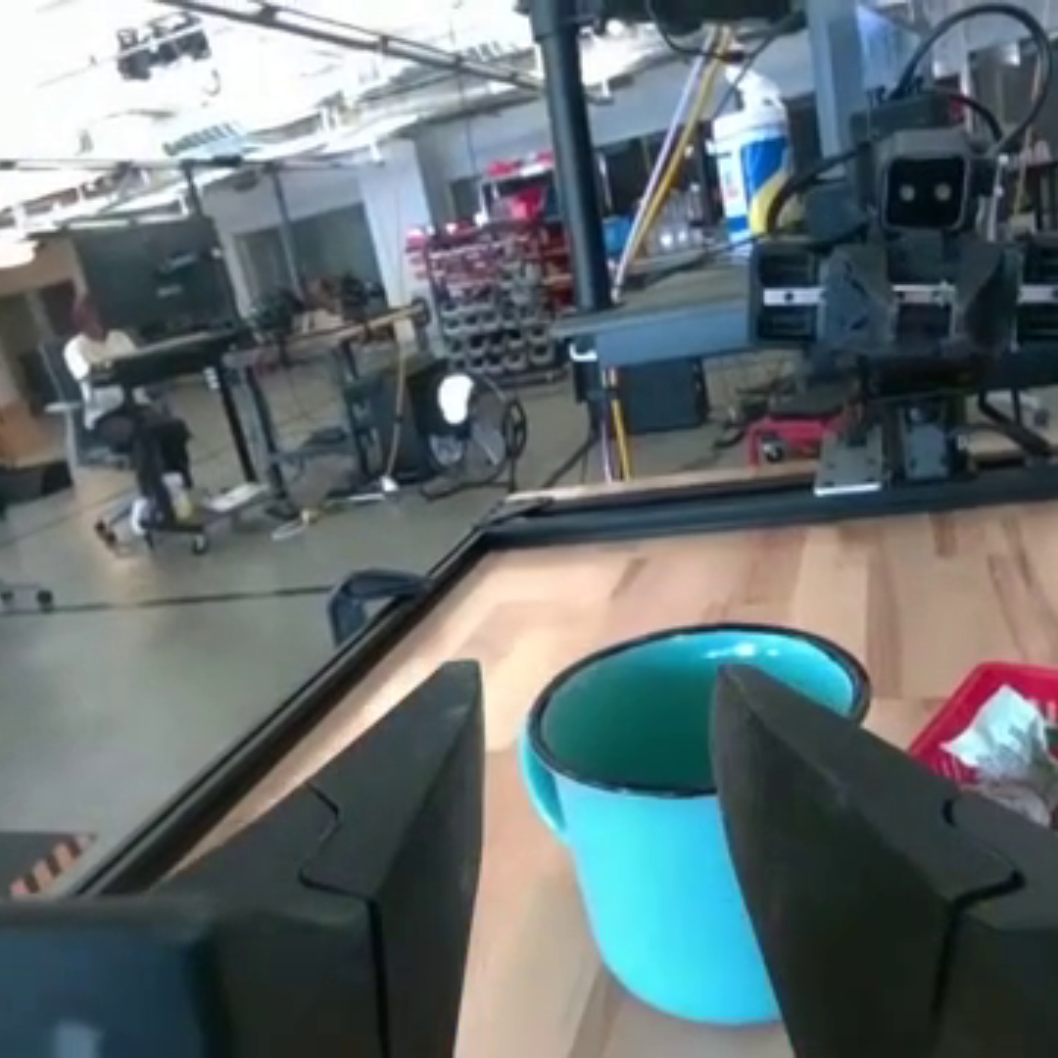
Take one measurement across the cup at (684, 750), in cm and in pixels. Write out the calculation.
Actual span ≈ 13.3 cm
Edges: (617, 982), (722, 623)
Apparent span = √((722 − 617)² + (982 − 623)²) = 374 px
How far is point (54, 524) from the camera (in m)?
4.877
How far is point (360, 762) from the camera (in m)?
0.078
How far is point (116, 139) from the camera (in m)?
4.827
